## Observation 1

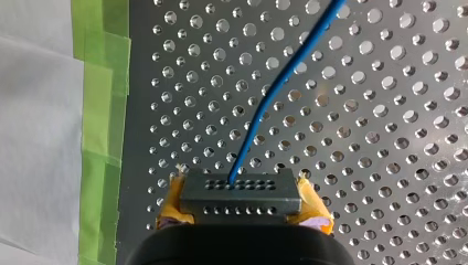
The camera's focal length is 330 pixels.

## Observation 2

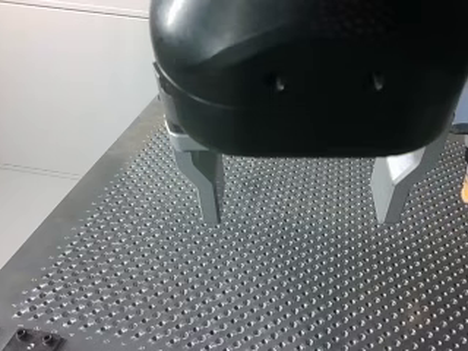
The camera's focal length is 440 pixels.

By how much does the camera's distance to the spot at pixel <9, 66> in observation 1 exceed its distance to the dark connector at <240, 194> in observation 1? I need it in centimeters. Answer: roughly 18.6 cm
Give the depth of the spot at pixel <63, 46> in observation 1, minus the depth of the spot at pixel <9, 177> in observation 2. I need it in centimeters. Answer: -166.0 cm
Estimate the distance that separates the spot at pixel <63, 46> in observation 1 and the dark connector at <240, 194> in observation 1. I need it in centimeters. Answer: roughly 23.8 cm
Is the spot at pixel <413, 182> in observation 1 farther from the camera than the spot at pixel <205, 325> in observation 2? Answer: no
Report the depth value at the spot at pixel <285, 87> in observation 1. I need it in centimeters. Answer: roughly 24.4 cm
